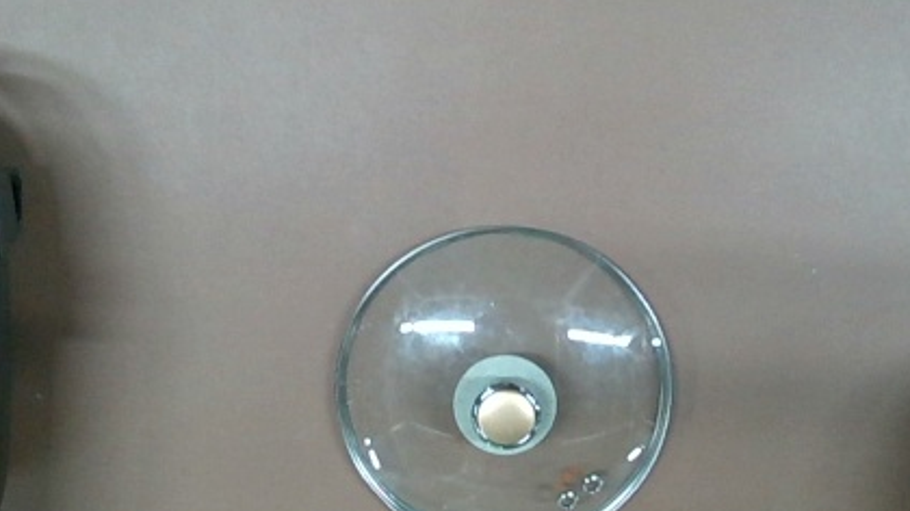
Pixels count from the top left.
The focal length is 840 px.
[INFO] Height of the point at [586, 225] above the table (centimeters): 0.0
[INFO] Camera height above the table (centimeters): 59.2
